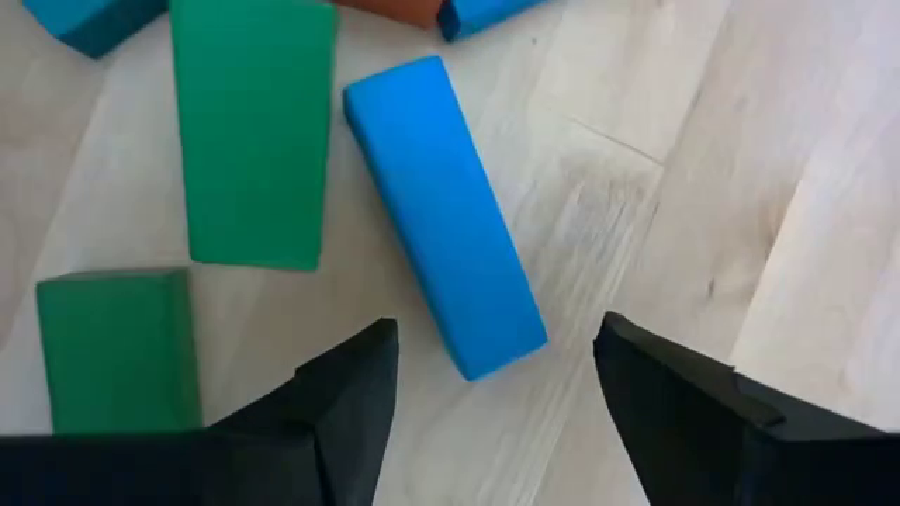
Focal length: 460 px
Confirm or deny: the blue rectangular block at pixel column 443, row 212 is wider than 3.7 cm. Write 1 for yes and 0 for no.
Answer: 0
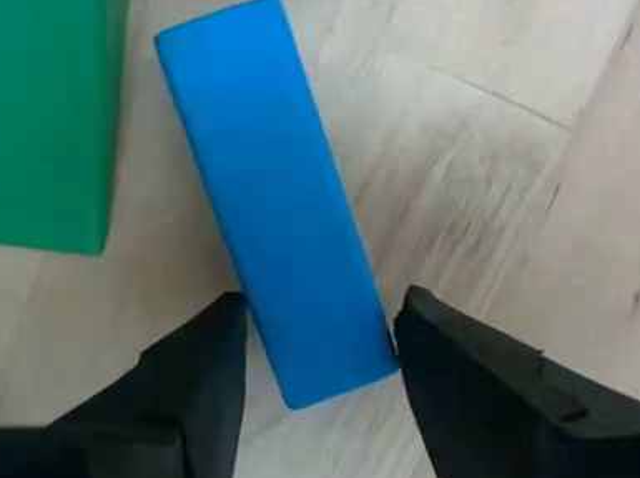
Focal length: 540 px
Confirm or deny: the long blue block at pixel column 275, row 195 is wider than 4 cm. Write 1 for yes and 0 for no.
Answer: 0
